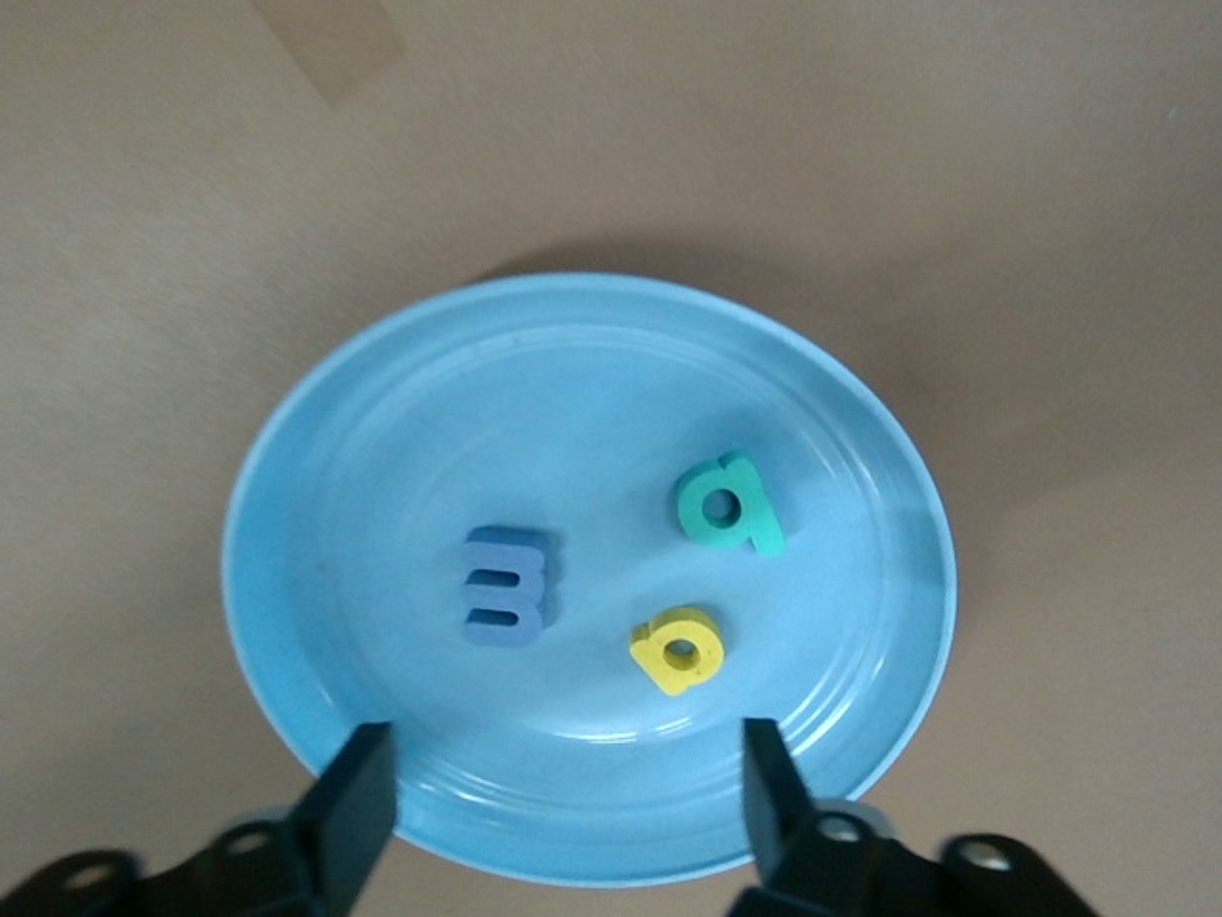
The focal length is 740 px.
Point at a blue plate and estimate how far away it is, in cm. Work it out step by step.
Pixel: (344, 478)
Opposite edges: (222, 580), (955, 580)
Size in pixels = 955 - 222 = 733 px
Physical size ≈ 19.4 cm
Distance = focal length · physical size / size in pixels = 740 · 19.4 / 733 = 19.6 cm
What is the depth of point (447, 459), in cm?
20.1
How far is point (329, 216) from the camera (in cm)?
18.1
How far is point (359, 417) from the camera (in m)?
0.190
